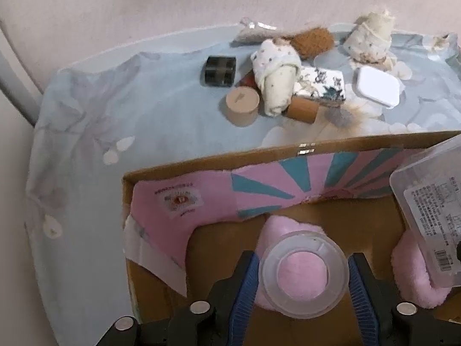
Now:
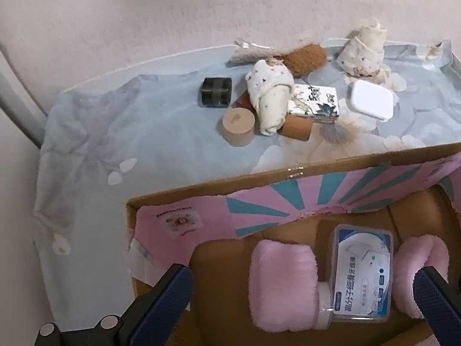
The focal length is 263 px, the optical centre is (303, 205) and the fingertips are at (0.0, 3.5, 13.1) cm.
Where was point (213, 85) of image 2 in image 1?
[218, 64]
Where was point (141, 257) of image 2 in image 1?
[137, 236]
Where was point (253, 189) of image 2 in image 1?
[260, 165]
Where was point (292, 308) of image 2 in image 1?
[298, 295]
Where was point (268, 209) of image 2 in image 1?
[274, 189]
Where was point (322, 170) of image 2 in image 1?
[333, 148]
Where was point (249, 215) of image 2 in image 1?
[253, 194]
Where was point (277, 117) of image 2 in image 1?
[283, 97]
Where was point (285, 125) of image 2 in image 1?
[290, 106]
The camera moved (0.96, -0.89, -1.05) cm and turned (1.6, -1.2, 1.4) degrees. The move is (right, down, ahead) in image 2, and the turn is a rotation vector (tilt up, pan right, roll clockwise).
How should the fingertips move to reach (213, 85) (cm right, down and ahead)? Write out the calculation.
In image 1: (218, 64)
Lens distortion: too large to triangulate
Depth: about 26.3 cm
Right of the camera: about -10.2 cm
Down from the camera: about -13.6 cm
Offset = (right, down, depth) - fingertips = (-10.2, -13.6, 26.3) - (0.0, 3.5, 13.1) = (-10.2, -17.1, 13.2) cm
If I closed now, would that point be between the fingertips? no
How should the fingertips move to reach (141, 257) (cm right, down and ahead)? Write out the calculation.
In image 1: (137, 236)
Lens distortion: too large to triangulate
Depth: about 13.8 cm
Right of the camera: about -10.0 cm
Down from the camera: about 3.2 cm
Offset = (right, down, depth) - fingertips = (-10.0, 3.2, 13.8) - (0.0, 3.5, 13.1) = (-10.0, -0.3, 0.7) cm
If I closed now, would that point be between the fingertips? no
